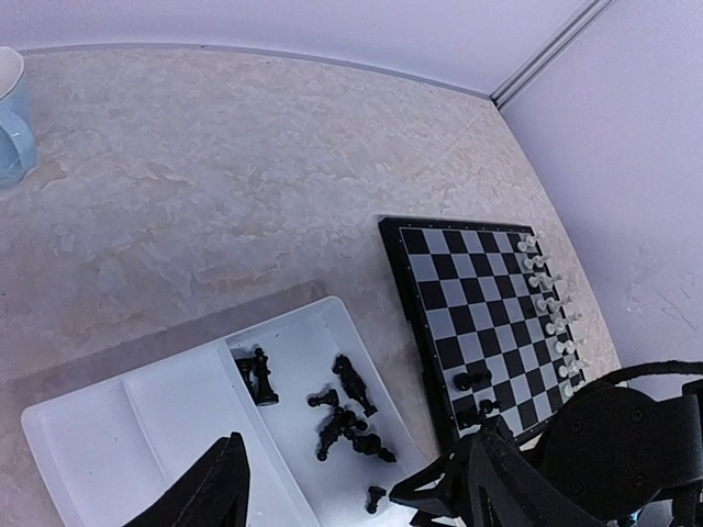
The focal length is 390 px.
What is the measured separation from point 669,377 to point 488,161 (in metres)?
0.547

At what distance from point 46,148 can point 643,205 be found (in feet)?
2.895

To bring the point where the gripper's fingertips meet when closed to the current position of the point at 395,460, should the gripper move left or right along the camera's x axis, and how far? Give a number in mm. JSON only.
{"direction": "right", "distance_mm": 37}

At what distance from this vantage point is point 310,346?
1.078 ft

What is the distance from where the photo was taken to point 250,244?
347 millimetres

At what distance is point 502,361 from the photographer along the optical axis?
40.8cm

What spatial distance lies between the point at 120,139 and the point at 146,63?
12.8cm

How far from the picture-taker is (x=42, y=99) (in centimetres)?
29.2

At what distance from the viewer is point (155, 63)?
0.380 m

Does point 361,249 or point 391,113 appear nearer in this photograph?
point 361,249

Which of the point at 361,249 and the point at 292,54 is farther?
the point at 292,54

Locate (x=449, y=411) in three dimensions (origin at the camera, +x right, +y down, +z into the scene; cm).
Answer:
(9.4, 14.1, 34.8)

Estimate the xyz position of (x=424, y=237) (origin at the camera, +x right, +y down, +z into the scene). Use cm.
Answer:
(8.1, -3.0, 43.2)

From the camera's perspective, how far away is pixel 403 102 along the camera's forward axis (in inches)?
22.40

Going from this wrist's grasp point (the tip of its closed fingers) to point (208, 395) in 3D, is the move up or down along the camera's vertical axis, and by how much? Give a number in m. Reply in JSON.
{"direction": "down", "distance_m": 0.050}

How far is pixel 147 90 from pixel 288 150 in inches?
7.03

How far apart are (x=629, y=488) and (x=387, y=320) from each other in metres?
0.289

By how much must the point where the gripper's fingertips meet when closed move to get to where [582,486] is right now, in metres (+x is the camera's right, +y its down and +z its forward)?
(0.088, 0.035, 0.020)

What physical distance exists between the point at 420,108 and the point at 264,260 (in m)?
0.392

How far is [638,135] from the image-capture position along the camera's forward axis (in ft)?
1.824

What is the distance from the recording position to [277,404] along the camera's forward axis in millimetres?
293

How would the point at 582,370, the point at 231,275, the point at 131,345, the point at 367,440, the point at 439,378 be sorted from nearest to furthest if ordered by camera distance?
the point at 131,345, the point at 367,440, the point at 231,275, the point at 439,378, the point at 582,370

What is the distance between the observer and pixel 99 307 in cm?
25.8

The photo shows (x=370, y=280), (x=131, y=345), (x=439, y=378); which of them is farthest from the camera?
(x=370, y=280)

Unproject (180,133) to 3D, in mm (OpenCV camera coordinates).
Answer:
(-178, -135, 359)

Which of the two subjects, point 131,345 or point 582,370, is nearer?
point 131,345

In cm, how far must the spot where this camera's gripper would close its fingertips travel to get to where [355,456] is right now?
23.7
